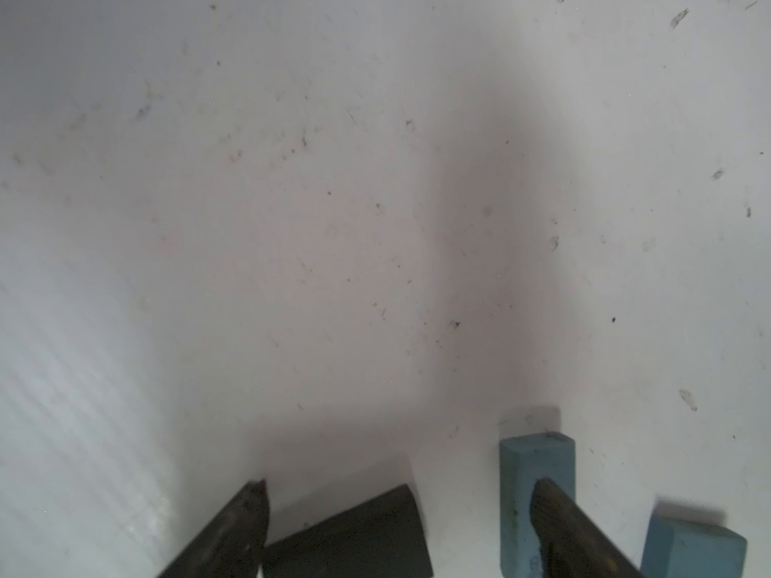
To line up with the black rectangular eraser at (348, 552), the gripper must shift left.
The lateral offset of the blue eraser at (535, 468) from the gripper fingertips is 5 centimetres to the right.
